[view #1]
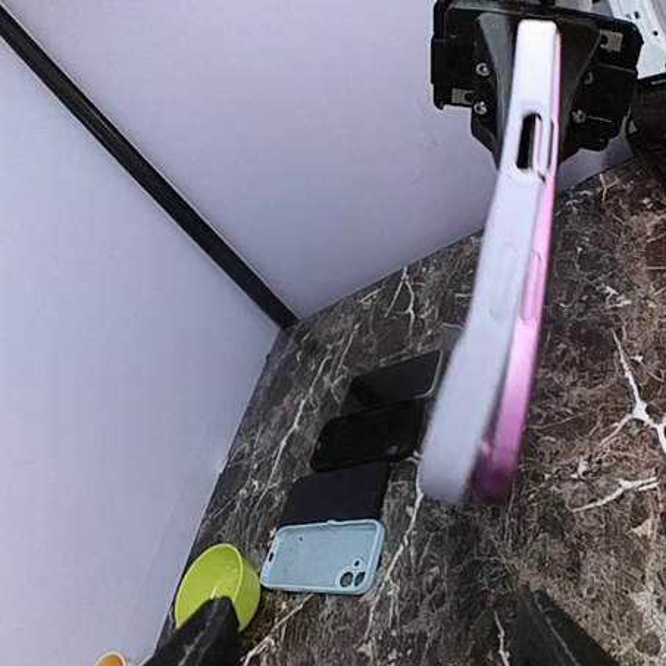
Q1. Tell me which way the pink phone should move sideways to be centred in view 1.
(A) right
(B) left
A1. (B) left

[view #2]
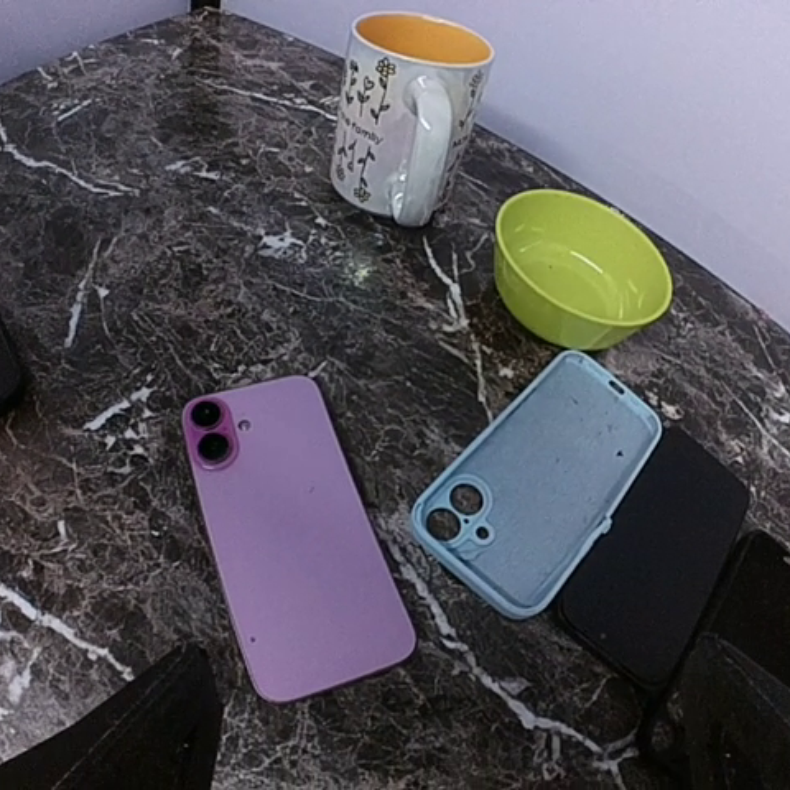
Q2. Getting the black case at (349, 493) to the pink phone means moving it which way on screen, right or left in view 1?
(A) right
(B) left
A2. (A) right

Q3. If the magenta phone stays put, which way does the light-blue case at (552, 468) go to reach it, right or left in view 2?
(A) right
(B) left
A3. (B) left

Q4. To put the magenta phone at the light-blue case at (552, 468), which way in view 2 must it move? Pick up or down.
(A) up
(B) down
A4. (A) up

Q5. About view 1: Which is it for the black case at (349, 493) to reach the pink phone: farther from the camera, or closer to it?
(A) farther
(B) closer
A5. (B) closer

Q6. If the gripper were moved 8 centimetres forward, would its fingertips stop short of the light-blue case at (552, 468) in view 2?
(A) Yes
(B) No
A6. (A) Yes

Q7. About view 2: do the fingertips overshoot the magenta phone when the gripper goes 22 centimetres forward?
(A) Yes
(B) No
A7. (A) Yes

